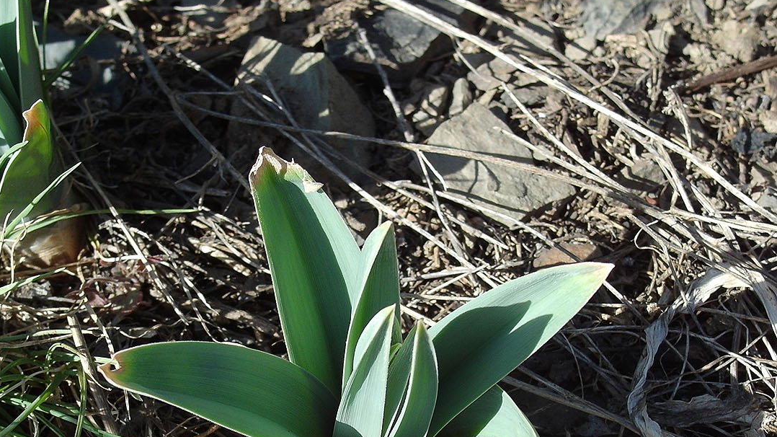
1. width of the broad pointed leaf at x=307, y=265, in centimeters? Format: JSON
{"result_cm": 3.8}
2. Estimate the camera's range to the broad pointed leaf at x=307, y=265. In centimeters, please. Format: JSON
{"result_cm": 45.0}
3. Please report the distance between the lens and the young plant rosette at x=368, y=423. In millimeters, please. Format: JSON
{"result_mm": 422}
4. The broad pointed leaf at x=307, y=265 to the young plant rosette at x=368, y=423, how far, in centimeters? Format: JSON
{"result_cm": 7.3}
